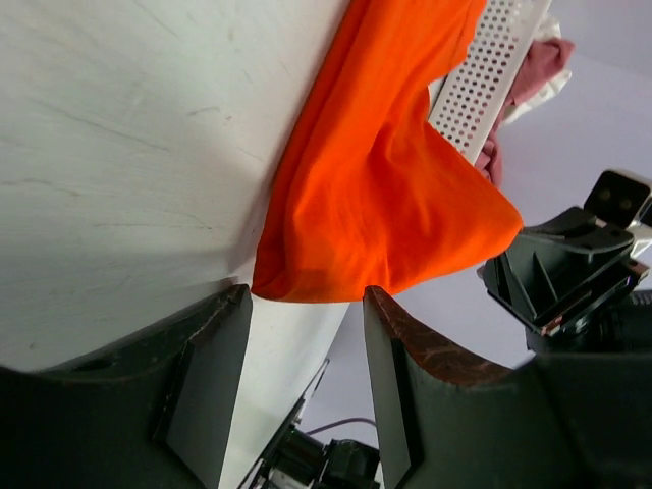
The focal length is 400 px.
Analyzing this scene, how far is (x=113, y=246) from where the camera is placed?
7.5cm

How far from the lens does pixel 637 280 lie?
0.300 m

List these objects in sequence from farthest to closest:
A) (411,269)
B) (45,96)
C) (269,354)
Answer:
1. (269,354)
2. (411,269)
3. (45,96)

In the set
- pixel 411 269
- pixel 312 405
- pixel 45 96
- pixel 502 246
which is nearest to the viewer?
pixel 45 96

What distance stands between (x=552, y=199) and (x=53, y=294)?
0.856m

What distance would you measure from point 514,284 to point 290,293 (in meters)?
0.216

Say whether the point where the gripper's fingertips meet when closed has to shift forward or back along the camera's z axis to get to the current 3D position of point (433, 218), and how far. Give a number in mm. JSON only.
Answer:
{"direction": "forward", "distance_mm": 62}

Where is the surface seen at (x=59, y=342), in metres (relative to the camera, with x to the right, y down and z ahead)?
(-0.048, 0.017, 0.073)

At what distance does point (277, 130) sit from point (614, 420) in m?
0.109

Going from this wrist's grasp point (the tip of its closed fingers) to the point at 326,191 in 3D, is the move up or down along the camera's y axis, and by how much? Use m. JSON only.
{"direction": "up", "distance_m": 0.039}

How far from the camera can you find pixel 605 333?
13.70 inches

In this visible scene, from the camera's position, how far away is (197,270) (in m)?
0.112

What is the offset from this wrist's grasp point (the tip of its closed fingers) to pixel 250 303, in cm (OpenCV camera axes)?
(-2.1, 0.4, 0.6)

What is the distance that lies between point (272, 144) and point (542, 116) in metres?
0.804

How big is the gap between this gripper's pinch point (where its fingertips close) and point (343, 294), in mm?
20

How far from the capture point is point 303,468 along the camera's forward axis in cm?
55.3

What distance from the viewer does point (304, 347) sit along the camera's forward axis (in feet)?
1.388

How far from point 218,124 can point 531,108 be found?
2.721ft

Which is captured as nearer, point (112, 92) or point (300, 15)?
point (112, 92)

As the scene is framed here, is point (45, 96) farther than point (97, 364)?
No

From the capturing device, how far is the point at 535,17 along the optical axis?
53.0cm

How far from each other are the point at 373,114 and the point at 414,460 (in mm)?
143

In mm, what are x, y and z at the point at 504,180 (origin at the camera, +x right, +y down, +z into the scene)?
(364, -132, 777)

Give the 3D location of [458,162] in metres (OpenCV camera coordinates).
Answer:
(0.101, -0.062, 0.286)

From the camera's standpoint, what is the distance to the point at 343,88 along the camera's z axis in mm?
132

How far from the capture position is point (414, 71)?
0.222 meters
